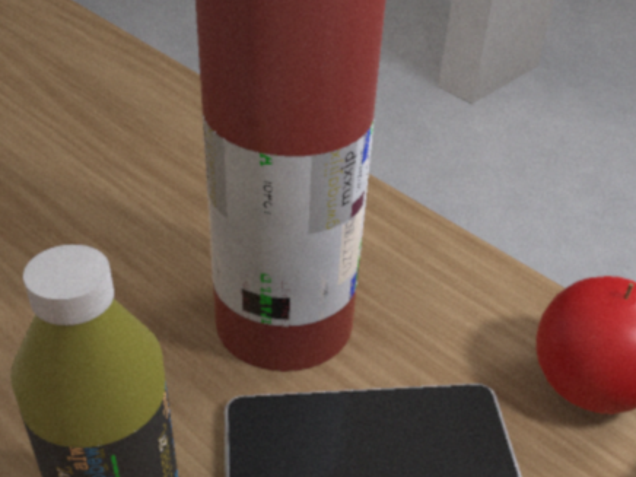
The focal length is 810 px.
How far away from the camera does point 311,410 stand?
1.503 ft

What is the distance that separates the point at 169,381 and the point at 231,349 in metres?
0.041

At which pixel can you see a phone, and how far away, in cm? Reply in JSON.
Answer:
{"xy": [365, 450], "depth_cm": 43.8}

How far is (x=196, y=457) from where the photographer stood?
441 millimetres

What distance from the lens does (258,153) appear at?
39.3cm

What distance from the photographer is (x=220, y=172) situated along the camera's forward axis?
41.6 cm

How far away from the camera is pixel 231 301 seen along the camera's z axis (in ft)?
1.541

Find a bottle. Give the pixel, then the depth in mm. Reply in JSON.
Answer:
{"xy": [97, 413], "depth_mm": 315}

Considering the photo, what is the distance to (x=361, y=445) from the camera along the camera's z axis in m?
0.440

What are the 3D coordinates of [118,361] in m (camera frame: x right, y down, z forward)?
(-0.077, 0.048, 0.317)

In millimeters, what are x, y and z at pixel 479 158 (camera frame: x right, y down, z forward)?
(446, -220, 2246)

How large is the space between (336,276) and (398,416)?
0.088 m

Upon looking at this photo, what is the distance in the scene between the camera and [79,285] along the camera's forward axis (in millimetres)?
299

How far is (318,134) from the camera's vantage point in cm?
38.7
